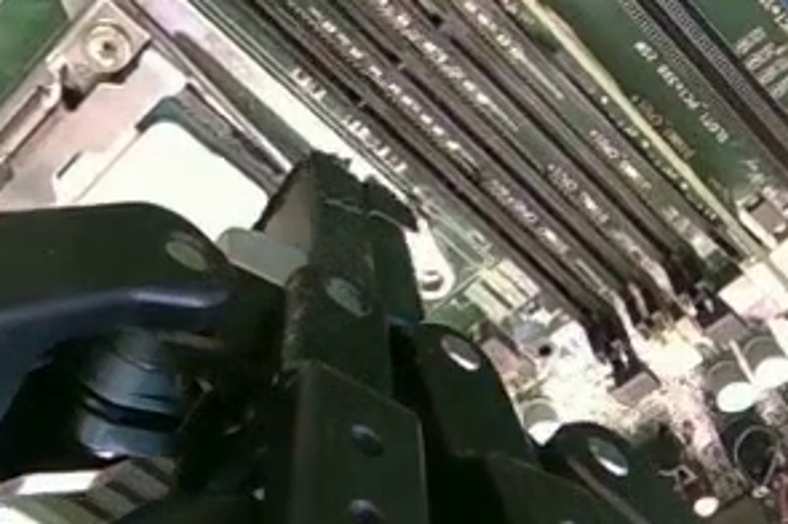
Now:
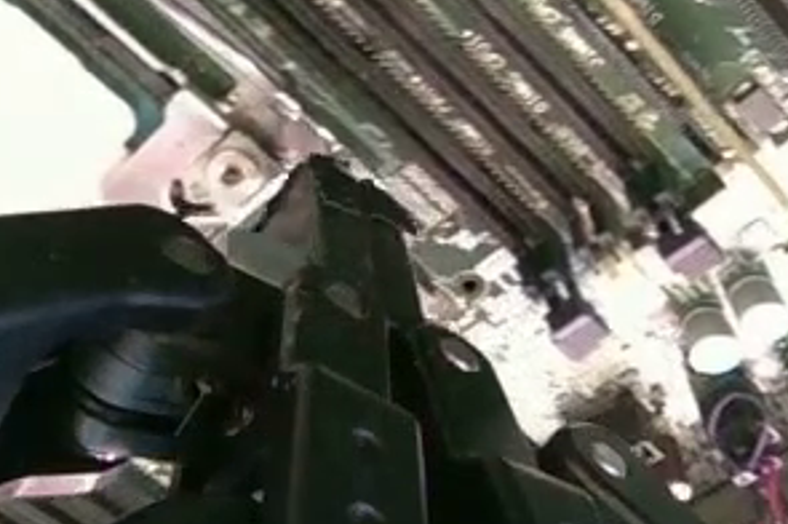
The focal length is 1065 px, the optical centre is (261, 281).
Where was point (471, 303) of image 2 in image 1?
[546, 363]
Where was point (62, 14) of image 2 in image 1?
[247, 158]
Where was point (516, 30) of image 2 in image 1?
[588, 164]
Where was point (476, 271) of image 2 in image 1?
[551, 339]
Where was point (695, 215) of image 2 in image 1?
[721, 295]
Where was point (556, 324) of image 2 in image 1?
[620, 381]
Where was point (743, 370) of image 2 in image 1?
[755, 408]
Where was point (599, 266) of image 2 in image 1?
[653, 336]
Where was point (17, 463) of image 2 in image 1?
on the gripper
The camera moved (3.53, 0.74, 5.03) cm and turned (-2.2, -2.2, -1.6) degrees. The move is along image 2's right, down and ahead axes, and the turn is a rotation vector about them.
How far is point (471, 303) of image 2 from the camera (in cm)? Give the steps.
Same point in image 1: (546, 363)
Lens distortion: small
Without the rotation = (546, 363) rotated by (2.2, 2.2, 1.6) degrees = (588, 331)
Parallax in x = 588 - 471 = 117 px
Pixels from centre = 588 - 261 = 327 px
Depth = (focal length * move right - pixels from centre * move ahead) / parallax = (1065 * 3.53 - 327 * 5.03) / 117 = (3759.45 - 1644.81) / 117 = 2114.64 / 117 = 18.1 cm
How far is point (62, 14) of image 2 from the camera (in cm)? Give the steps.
Same point in image 1: (247, 158)
Lens distortion: small
Without the rotation = (247, 158) rotated by (2.2, 2.2, 1.6) degrees = (292, 117)
Parallax in x = 292 - 62 = 230 px
Pixels from centre = 292 - 261 = 31 px
Depth = (focal length * move right - pixels from centre * move ahead) / parallax = (1065 * 3.53 - 31 * 5.03) / 230 = (3759.45 - 155.93) / 230 = 3603.52 / 230 = 15.7 cm
